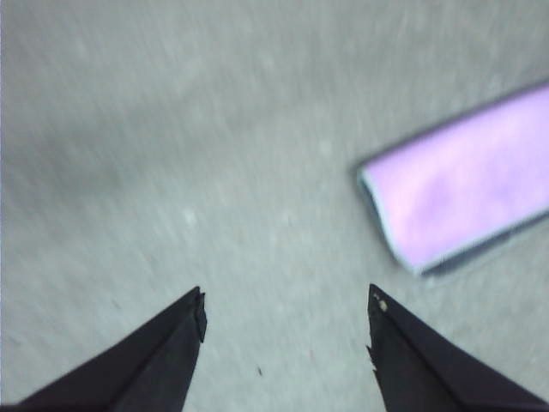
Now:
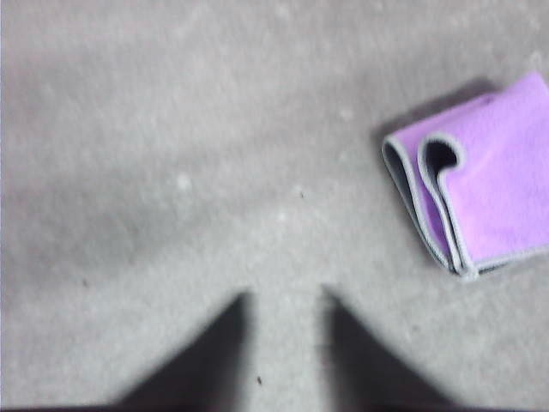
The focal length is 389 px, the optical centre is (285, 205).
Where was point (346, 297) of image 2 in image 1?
[328, 301]
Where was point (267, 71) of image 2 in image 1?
[256, 117]
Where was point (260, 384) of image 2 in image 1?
[262, 372]
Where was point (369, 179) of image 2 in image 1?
[346, 204]
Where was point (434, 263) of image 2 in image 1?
[401, 272]
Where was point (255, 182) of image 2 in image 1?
[250, 213]
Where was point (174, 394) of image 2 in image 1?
on the gripper
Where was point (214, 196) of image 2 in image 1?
[217, 226]
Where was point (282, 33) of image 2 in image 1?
[268, 82]
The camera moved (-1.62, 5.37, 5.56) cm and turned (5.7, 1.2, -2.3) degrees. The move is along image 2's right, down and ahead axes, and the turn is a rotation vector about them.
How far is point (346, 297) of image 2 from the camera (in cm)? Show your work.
Same point in image 1: (328, 301)
Lens distortion: small
Corrected for the turn = (328, 301) rotated by (-5.7, -1.2, 2.3) degrees = (316, 345)
Shift in y = 345 - 297 = 48 px
Pixels from centre = 345 - 205 = 140 px
Depth = (focal length × move down - pixels from centre × move ahead) / shift = (389 × 5.37 - 140 × 5.56) / 48 = (2088.93 - 778.4) / 48 = 1310.53 / 48 = 27.3 cm
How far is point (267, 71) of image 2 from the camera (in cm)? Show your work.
Same point in image 1: (256, 117)
Lens distortion: small
Corrected for the turn = (256, 117) rotated by (-5.7, -1.2, 2.3) degrees = (251, 156)
Shift in y = 156 - 71 = 85 px
Pixels from centre = 156 - 205 = -49 px
Depth = (focal length × move down - pixels from centre × move ahead) / shift = (389 × 5.37 - (-49) × 5.56) / 85 = (2088.93 - (-272.44)) / 85 = 2361.37 / 85 = 27.8 cm
